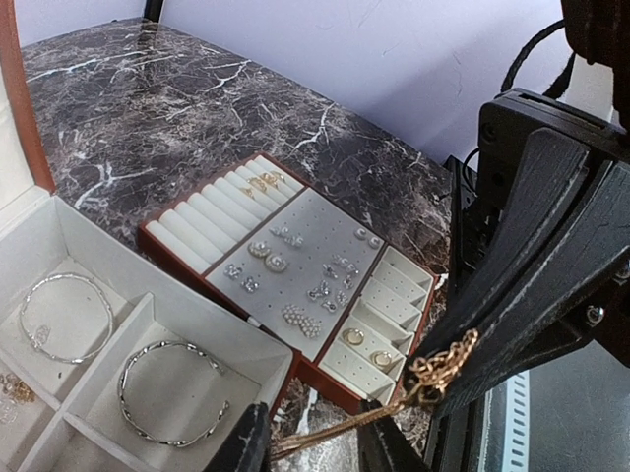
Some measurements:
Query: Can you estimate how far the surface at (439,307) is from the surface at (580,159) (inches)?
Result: 10.4 inches
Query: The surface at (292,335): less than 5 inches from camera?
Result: no
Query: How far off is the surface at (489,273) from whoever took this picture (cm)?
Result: 6.9 centimeters
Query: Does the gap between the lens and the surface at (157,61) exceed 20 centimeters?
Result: yes
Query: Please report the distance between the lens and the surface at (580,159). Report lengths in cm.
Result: 6.7 centimeters
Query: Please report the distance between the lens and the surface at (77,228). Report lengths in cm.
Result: 16.7 centimeters
